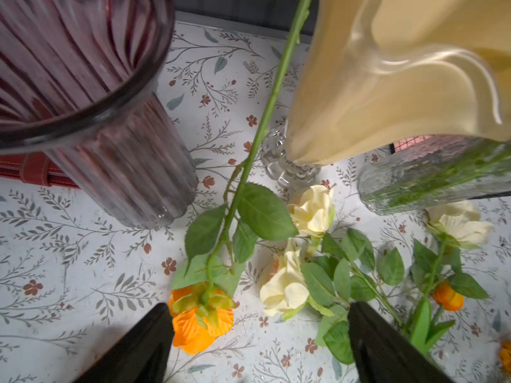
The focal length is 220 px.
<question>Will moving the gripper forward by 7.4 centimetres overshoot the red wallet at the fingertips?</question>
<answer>no</answer>
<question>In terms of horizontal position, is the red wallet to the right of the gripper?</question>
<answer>no</answer>
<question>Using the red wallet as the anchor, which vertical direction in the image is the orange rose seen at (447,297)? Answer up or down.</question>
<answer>down</answer>
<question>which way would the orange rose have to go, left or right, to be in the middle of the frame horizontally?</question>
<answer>left</answer>
